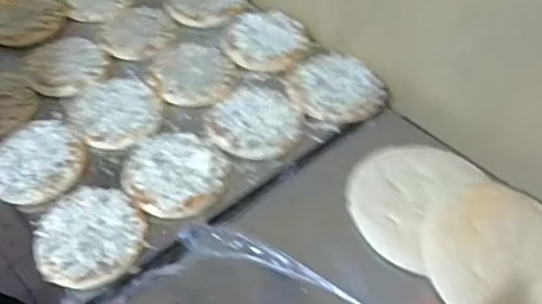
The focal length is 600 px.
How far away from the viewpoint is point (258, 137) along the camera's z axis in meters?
0.923

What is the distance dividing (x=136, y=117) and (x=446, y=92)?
0.486 m

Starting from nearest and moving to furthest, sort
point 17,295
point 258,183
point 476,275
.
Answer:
1. point 476,275
2. point 258,183
3. point 17,295

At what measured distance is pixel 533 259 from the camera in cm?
78.4

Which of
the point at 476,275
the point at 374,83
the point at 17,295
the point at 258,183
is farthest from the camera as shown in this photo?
the point at 17,295

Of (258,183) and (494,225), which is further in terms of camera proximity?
(258,183)

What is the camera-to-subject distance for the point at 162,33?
111.5 cm

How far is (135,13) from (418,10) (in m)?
0.537

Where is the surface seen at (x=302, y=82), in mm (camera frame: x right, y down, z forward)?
(49, -118, 1017)

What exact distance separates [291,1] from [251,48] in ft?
0.383

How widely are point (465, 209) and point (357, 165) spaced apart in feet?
0.522

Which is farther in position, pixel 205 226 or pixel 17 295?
pixel 17 295

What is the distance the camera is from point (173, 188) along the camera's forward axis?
849 millimetres

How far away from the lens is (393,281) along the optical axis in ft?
2.562

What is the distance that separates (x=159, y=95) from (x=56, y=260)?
1.093ft

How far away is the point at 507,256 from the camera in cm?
78.6

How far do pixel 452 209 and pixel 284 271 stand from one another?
230 mm

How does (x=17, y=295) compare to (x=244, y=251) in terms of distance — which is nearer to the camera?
(x=244, y=251)

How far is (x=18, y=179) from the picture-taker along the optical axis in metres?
0.865

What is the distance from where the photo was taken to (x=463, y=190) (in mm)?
823

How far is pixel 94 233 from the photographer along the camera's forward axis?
0.802 metres

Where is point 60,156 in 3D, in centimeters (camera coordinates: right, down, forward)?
(-32.1, 0.7, 88.7)

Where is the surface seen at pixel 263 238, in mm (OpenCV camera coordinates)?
(-13, 120, 856)
